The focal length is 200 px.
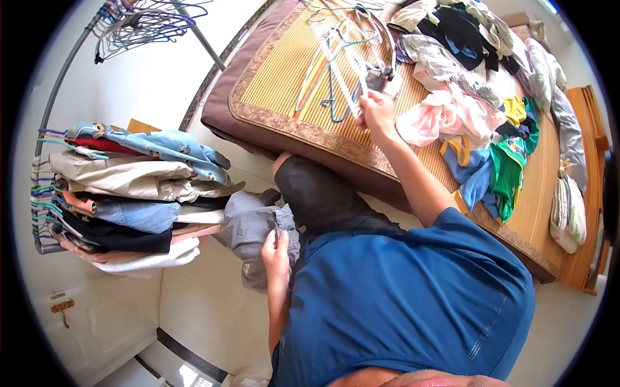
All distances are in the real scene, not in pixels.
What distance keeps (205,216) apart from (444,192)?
70.1 cm

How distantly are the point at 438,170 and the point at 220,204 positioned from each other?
748 millimetres

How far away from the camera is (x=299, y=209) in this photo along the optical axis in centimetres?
55.0

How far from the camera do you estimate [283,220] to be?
19.72 inches

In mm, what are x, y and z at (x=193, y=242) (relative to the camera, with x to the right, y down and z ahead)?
(-373, 145, 511)

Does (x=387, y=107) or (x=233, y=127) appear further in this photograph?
(x=233, y=127)

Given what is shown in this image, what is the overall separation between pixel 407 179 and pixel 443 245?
7.00 inches

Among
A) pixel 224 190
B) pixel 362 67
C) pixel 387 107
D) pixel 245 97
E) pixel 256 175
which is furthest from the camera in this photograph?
pixel 256 175

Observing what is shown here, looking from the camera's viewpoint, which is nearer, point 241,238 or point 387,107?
point 387,107

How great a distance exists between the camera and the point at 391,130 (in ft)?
1.244

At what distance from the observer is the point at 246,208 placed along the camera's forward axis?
557 mm

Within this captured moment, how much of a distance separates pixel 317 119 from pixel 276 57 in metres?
0.259

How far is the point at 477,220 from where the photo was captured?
442mm

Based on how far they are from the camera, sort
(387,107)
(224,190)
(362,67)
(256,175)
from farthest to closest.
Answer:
(256,175) → (224,190) → (362,67) → (387,107)

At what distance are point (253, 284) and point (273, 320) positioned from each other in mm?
148

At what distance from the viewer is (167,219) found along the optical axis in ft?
1.218

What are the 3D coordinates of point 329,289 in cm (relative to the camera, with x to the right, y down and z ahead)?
(2.1, 14.5, 28.2)

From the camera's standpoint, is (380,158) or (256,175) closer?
(380,158)

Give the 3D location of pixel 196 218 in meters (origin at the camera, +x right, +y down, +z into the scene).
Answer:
(-0.389, 0.074, 0.562)

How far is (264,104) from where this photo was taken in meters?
0.492

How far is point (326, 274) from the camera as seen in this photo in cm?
32.2

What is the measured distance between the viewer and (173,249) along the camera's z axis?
0.425 meters

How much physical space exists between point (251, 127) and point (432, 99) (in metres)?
0.500
